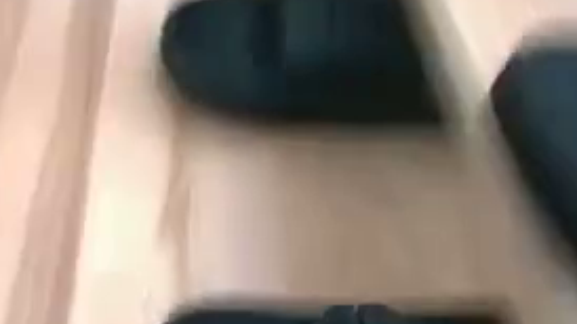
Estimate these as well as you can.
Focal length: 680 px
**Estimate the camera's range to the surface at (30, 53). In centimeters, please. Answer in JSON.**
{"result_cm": 36.4}

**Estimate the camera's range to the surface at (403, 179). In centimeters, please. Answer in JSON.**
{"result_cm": 36.6}

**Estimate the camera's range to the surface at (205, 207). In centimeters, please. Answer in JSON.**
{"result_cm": 32.7}

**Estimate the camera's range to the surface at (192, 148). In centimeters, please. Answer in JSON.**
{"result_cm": 34.8}

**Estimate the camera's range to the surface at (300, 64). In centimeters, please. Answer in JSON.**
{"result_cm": 34.3}

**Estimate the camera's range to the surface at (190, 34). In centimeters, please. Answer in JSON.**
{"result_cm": 36.3}

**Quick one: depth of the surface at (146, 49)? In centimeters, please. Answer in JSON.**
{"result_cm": 38.5}

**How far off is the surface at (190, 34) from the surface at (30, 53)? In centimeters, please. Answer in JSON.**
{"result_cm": 8.4}

